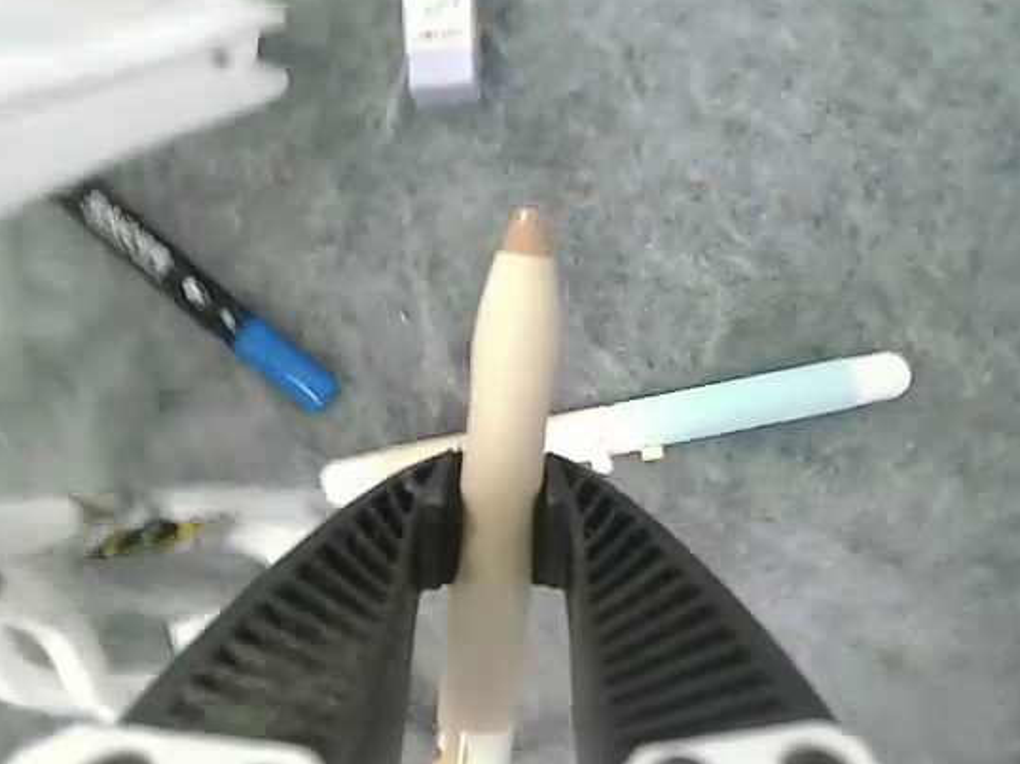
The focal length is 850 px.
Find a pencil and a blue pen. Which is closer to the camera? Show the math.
Pencil: pixel (514, 340), depth ≈ 12.0 cm
Blue pen: pixel (93, 203), depth ≈ 21.5 cm
Depths: 12.0 < 21.5
Answer: pencil
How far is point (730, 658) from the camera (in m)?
0.091
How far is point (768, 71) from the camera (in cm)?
21.6
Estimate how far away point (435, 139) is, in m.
0.216
